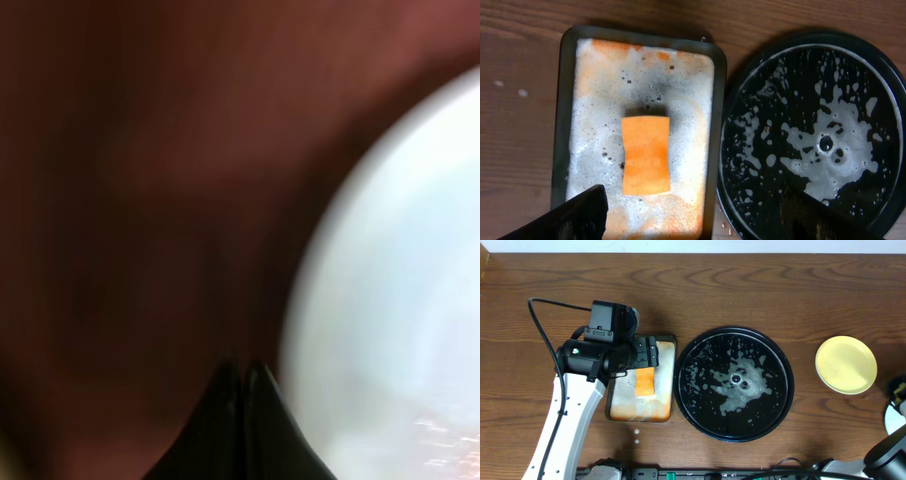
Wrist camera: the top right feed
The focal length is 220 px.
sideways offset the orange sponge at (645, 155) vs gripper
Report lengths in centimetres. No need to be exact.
I'd say 6 cm left.
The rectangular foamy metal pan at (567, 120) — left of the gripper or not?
yes
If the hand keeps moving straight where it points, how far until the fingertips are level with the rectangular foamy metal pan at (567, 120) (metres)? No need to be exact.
Looks like 0.15 m.
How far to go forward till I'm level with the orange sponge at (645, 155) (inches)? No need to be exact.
5 in or so.
